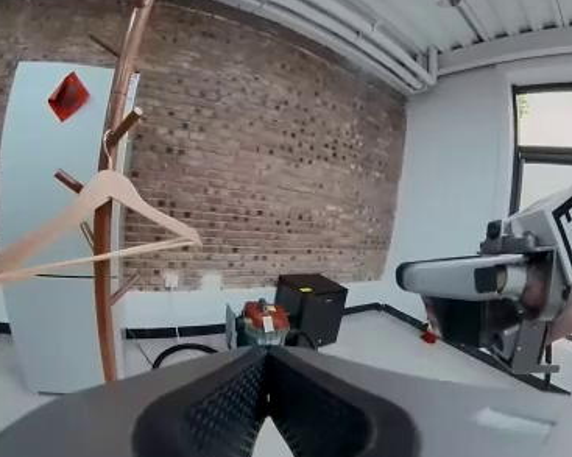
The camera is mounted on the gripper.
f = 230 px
Checking: how far is the stand at (x=105, y=289) from my camera right now?

About 0.37 meters

Tell me the distance from the viewpoint to pixel (x=418, y=173).

About 2.37 meters

Where along the depth axis is pixel (x=167, y=46), counting from the camera?

About 1.20 meters

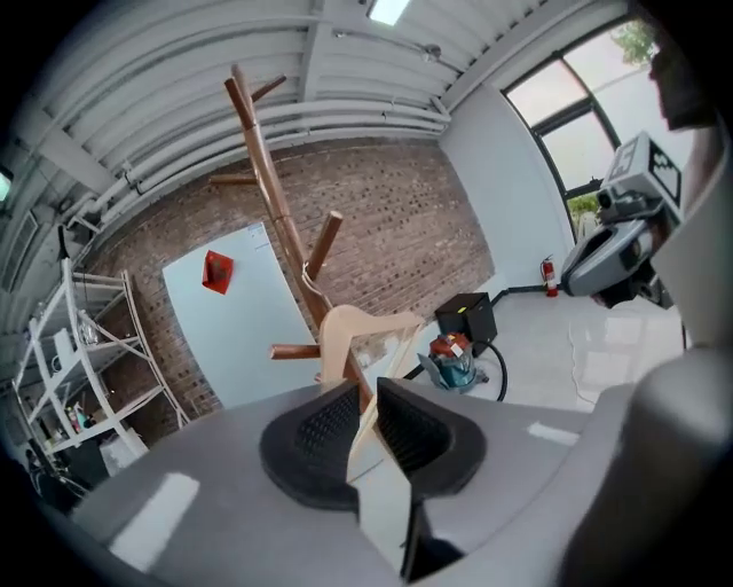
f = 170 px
Checking: how far is pixel (x=434, y=218) from my camera right now?

About 1.81 meters

Tell me the distance from the viewpoint to pixel (x=237, y=214).

About 1.12 meters

Where along the depth axis is pixel (x=261, y=327), counting from the camera?

About 0.64 meters

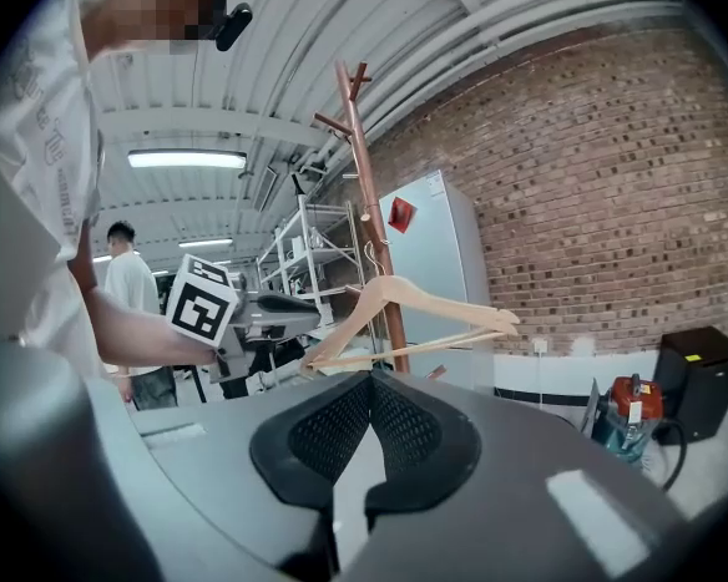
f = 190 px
Checking: how far is the coat stand at (x=373, y=202) from my camera right now?

About 0.35 meters

Tell me the distance from the viewpoint to pixel (x=387, y=137).

About 1.52 meters

Where along the depth axis is pixel (x=510, y=186), counting from the camera?

About 0.90 meters

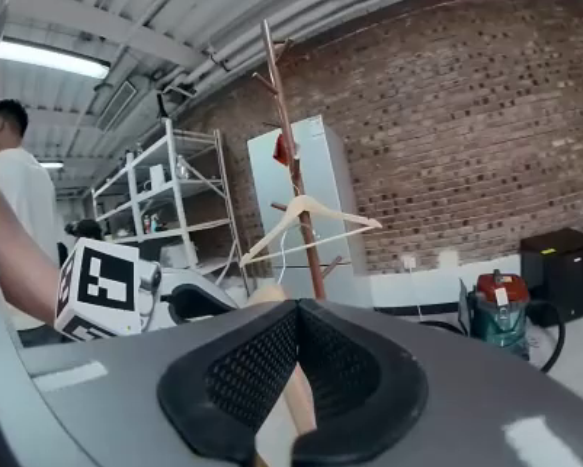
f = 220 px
Checking: how far is the stand at (x=284, y=133) from my camera right now?

About 0.62 meters

Tell me the distance from the viewpoint to pixel (x=480, y=326).

About 0.98 meters

Where along the depth axis is pixel (x=182, y=249), counting from the camera?

About 1.97 meters

